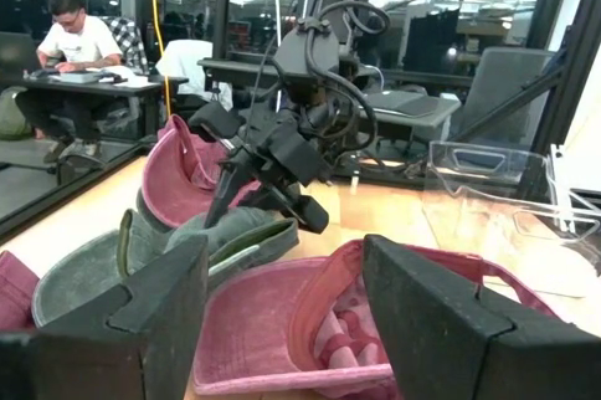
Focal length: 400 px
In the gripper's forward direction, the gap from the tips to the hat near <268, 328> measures 18.8 cm.
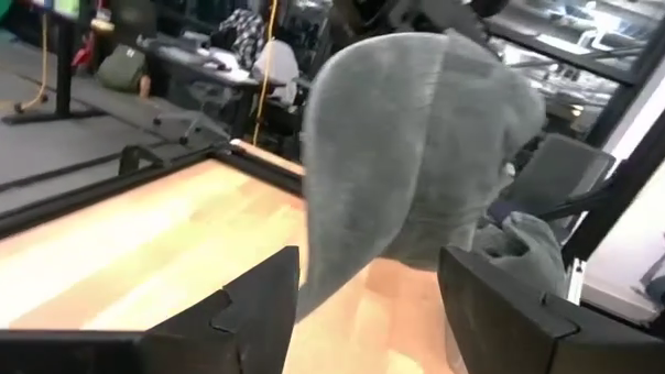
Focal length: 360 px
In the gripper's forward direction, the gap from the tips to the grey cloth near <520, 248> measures 28.5 cm.
